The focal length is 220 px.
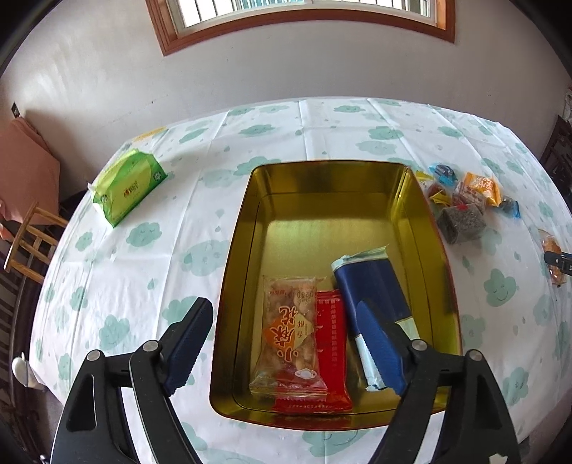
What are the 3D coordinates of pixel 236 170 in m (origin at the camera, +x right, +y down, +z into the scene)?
(-0.071, -0.107, 0.309)

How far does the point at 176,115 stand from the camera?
3.348ft

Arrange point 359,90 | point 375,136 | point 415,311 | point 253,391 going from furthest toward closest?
point 359,90 → point 375,136 → point 415,311 → point 253,391

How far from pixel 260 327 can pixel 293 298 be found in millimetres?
48

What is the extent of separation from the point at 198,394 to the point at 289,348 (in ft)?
0.343

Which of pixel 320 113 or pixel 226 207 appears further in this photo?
pixel 320 113

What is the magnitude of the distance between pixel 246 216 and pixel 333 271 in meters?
0.095

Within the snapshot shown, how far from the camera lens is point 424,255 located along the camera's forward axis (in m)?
0.182

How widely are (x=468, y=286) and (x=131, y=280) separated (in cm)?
39.3

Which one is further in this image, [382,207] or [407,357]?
[382,207]

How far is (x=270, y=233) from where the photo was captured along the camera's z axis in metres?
0.237

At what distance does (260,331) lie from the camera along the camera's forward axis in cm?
18.2

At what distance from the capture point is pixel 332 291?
0.605 feet

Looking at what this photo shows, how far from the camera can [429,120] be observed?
0.351 meters

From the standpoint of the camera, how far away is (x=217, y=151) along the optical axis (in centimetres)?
34.8

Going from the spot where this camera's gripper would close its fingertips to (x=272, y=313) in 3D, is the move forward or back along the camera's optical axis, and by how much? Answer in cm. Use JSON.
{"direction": "forward", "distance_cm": 2.7}

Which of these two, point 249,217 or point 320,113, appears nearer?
point 249,217

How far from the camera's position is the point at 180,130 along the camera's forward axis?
44.8 centimetres

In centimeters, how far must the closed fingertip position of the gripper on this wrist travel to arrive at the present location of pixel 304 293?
3.4

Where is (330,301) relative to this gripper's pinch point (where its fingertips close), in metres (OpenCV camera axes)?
(0.038, 0.014, 0.043)

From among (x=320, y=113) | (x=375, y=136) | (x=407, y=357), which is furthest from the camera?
(x=320, y=113)

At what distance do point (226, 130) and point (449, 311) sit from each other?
45.6 centimetres

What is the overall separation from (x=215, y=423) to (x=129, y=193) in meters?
0.337

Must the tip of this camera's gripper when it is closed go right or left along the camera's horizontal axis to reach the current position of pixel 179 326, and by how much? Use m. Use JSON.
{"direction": "left", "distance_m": 0.044}

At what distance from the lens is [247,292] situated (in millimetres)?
199

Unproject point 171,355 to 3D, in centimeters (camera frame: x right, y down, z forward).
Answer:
(-4.1, 4.1, 6.4)

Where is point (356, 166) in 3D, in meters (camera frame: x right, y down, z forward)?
(0.076, -0.081, 0.216)
